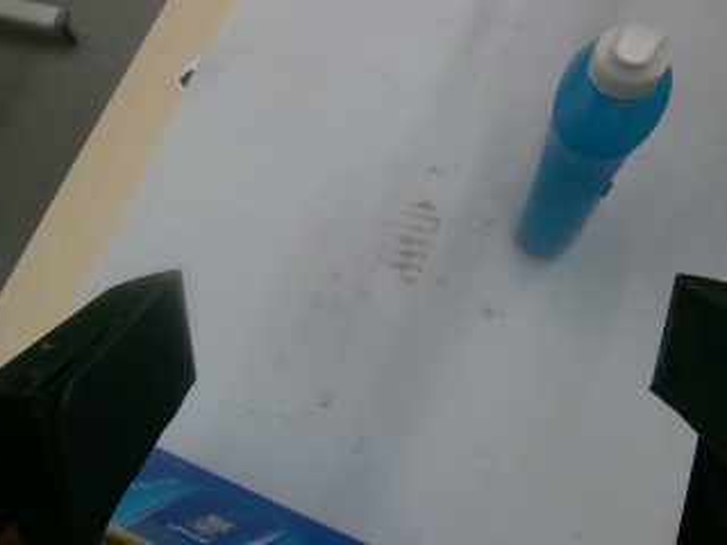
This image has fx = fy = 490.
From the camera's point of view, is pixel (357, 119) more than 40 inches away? no
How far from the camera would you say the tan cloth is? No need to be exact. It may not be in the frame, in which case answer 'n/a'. n/a
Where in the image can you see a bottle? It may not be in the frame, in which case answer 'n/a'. (591, 137)
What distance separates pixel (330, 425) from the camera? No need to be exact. about 15 inches
